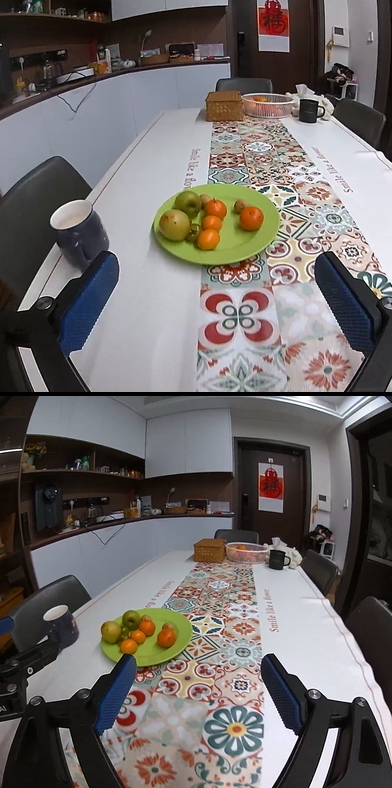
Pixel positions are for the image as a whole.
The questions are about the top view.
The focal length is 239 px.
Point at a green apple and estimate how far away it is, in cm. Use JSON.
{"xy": [188, 202], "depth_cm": 42.5}
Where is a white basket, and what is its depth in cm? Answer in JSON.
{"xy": [268, 104], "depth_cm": 98.6}
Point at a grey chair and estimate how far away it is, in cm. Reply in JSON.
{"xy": [25, 209], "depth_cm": 38.7}
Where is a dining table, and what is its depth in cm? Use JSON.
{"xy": [150, 170], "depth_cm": 64.3}
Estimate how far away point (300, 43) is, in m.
2.106
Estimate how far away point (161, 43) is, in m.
1.976
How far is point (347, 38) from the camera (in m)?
1.840
